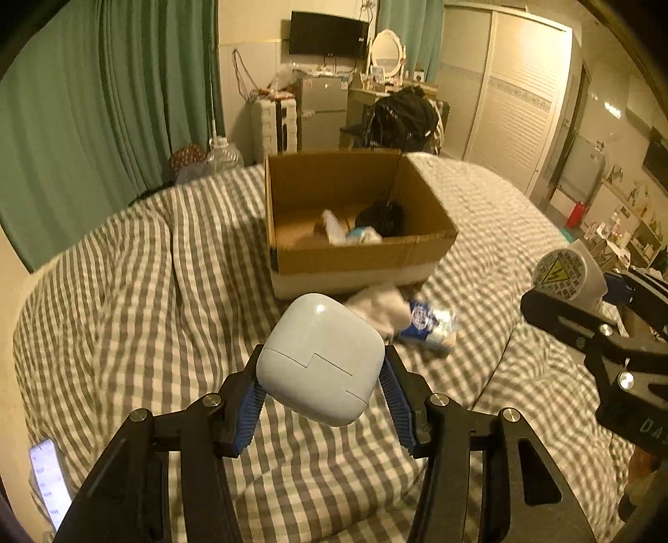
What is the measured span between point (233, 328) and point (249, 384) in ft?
0.692

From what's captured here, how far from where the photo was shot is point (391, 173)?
0.390 meters

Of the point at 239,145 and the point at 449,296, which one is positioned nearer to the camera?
the point at 449,296

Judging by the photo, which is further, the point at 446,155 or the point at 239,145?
the point at 446,155

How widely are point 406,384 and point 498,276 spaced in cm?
39.1

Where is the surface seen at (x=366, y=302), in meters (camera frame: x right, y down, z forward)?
(0.047, 0.018, 0.281)

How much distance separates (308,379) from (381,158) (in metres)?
0.375

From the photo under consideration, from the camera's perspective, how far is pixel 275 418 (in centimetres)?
23.4

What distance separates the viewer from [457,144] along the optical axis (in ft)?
7.304

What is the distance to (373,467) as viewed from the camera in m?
0.196

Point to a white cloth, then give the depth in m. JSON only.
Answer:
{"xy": [382, 309], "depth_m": 0.270}

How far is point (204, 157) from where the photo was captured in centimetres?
174.9

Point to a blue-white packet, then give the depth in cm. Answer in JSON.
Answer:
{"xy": [430, 326], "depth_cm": 28.6}

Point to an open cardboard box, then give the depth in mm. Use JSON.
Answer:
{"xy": [359, 255], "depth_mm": 256}

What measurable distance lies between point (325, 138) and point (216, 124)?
925 millimetres

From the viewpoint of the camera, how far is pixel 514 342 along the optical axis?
27.9 centimetres

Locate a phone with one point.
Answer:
[50, 476]

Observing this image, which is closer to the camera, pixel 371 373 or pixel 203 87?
pixel 371 373

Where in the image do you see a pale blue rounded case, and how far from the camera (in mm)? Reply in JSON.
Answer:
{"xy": [320, 359], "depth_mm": 89}

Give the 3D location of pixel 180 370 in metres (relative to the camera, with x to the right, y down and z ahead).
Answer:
(-0.137, 0.080, 0.209)

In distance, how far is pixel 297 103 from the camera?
1.546 m

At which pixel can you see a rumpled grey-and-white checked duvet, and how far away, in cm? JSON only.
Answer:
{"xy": [146, 293], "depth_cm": 24.0}

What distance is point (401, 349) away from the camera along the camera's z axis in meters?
0.289
